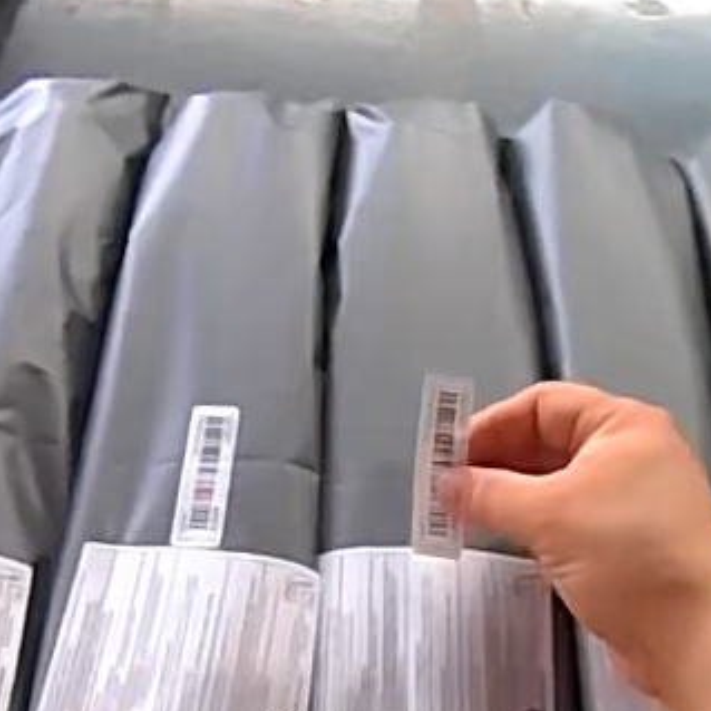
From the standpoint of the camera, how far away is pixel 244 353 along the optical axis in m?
0.568

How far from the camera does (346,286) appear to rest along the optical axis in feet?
1.987

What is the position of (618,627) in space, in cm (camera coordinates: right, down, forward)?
(8.6, 8.8, 40.7)

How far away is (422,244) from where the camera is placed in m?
0.625

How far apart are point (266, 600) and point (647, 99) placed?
1.605 ft

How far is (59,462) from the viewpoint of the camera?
54.5 cm

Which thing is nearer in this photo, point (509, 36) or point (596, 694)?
point (596, 694)

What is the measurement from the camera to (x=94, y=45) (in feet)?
2.872

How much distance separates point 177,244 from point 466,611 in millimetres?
239

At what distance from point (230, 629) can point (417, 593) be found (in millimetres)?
75

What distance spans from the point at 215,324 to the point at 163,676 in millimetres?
174

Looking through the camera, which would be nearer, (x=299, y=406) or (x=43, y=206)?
(x=299, y=406)

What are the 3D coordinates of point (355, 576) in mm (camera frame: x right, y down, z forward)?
(0, 88, 500)

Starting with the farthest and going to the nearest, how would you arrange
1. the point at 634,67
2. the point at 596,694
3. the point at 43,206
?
the point at 634,67 > the point at 43,206 > the point at 596,694

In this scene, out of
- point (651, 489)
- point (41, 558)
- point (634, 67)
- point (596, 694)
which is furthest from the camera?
point (634, 67)

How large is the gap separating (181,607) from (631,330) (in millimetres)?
250

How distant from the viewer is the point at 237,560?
497mm

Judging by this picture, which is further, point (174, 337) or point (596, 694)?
point (174, 337)

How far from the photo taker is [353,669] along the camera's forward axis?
477 mm

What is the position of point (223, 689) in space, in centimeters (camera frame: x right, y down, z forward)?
(-4.9, 12.4, 46.6)

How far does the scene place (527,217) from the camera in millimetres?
656

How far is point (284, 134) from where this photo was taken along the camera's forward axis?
0.678m

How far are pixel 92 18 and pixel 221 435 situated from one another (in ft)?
1.531
